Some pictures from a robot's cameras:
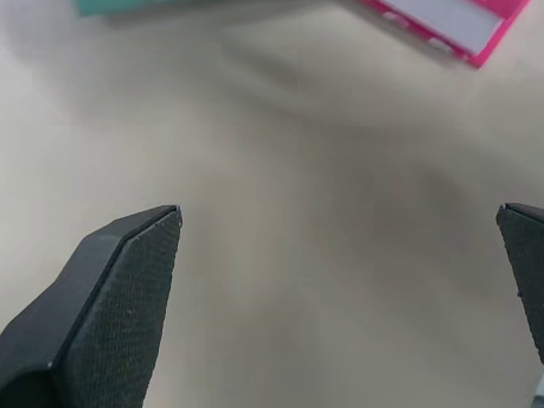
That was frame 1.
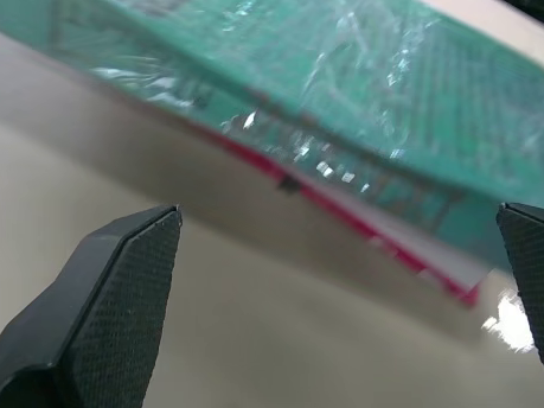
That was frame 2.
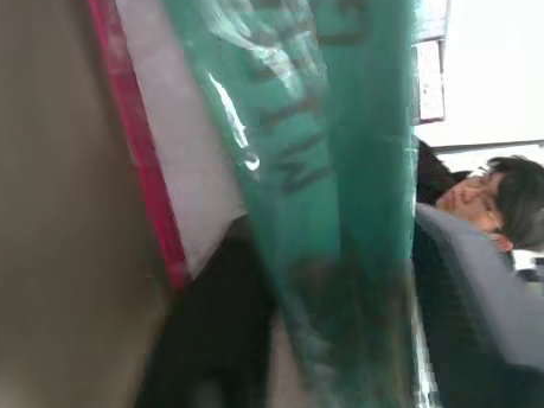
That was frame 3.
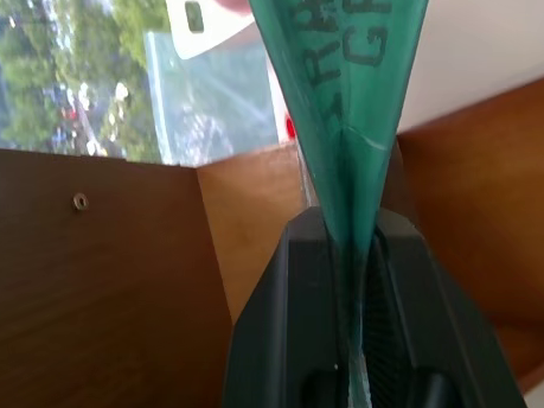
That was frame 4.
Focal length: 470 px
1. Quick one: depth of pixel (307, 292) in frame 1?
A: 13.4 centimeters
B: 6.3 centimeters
A: 13.4 centimeters
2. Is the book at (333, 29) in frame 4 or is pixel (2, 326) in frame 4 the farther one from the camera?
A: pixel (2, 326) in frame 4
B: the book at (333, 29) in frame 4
A: pixel (2, 326) in frame 4
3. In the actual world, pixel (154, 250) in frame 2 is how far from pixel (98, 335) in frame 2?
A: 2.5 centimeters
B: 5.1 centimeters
A: 2.5 centimeters
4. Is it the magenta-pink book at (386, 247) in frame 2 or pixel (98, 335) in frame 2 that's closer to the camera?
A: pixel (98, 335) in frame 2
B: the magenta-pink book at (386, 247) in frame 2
A: pixel (98, 335) in frame 2
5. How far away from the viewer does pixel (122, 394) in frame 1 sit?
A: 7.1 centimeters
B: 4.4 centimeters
A: 7.1 centimeters
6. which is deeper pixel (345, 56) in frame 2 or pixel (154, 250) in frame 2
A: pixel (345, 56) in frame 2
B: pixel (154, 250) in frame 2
A: pixel (345, 56) in frame 2
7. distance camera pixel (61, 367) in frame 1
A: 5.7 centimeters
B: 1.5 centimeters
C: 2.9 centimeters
A: 5.7 centimeters
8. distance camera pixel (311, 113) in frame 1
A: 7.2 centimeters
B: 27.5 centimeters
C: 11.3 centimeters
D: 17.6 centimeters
D: 17.6 centimeters
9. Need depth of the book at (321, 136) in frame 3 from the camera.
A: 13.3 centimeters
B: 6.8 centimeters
B: 6.8 centimeters
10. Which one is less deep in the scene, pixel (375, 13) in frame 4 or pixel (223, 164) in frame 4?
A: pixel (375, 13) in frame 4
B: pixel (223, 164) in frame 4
A: pixel (375, 13) in frame 4
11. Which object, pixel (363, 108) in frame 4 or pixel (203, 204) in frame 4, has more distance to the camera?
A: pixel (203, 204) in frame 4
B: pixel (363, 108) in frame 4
A: pixel (203, 204) in frame 4
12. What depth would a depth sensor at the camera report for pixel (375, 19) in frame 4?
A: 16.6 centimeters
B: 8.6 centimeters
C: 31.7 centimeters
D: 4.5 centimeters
B: 8.6 centimeters
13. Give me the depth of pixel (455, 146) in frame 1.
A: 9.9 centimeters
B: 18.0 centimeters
B: 18.0 centimeters
